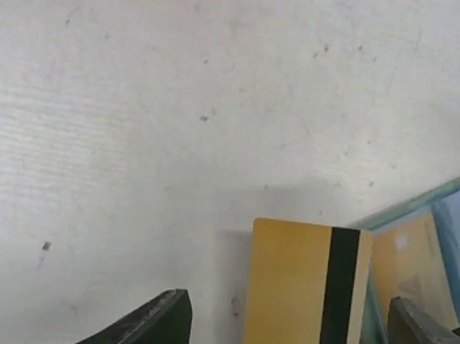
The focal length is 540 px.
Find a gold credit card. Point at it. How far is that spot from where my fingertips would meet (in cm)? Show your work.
Where the fingertips would meet: at (286, 307), depth ≈ 14.9 cm
Gold credit card: at (309, 269), depth ≈ 23.7 cm
Ahead = object depth − fingertip depth = 23.7 − 14.9 = 8.8 cm
Right of the fingertips ≈ 0.7 cm
Down from the fingertips ≈ -0.6 cm
Straight-line distance = √(ahead² + right² + down²) = √(8.8² + 0.7² + (-0.6)²) = 8.8 cm
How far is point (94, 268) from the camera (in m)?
0.250
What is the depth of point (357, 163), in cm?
31.8
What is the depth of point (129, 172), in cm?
25.5
